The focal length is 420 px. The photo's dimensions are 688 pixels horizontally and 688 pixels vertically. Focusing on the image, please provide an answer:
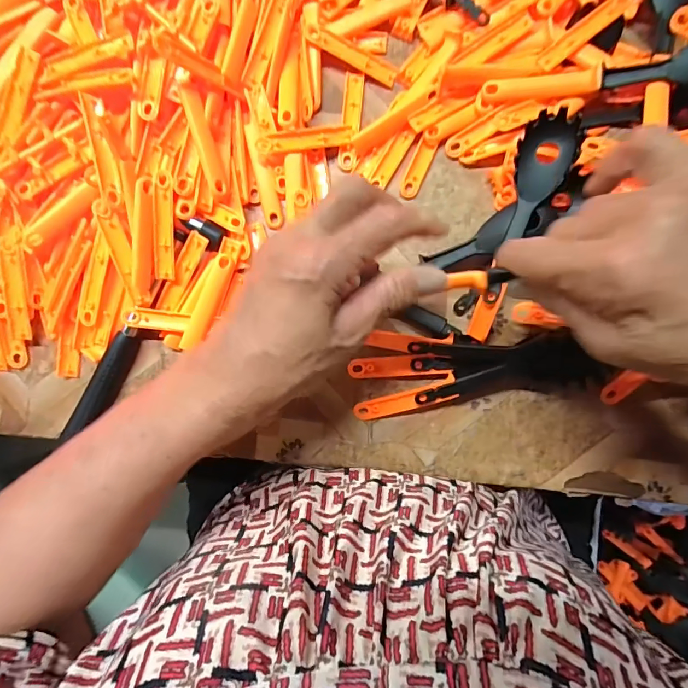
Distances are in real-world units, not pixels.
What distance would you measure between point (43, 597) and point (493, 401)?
297 mm

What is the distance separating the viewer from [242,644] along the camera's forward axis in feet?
0.599

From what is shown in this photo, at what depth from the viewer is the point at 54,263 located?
12.18 inches

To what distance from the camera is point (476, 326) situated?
1.009 ft

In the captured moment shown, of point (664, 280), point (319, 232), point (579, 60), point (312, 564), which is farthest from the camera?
point (579, 60)

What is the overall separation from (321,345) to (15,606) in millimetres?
201

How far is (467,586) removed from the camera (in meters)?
0.204

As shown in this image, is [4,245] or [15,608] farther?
[4,245]

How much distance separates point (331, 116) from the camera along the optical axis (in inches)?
12.90

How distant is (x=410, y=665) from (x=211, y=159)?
317 mm

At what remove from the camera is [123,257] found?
299 mm

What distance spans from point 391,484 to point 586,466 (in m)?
0.146

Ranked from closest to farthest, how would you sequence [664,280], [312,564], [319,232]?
[664,280] → [319,232] → [312,564]

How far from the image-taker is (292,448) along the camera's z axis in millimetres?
317

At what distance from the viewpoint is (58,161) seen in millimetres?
294

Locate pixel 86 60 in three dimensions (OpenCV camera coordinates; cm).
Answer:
(-17.3, -19.1, 28.1)

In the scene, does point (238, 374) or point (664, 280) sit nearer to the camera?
point (664, 280)

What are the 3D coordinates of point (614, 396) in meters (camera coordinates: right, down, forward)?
(0.197, 0.038, 0.311)

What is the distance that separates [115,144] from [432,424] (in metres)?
0.296

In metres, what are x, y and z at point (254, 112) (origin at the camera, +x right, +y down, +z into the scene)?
(-0.066, -0.169, 0.308)

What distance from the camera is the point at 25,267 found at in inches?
12.21

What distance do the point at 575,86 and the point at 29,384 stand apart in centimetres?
45.7

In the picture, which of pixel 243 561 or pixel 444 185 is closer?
pixel 243 561
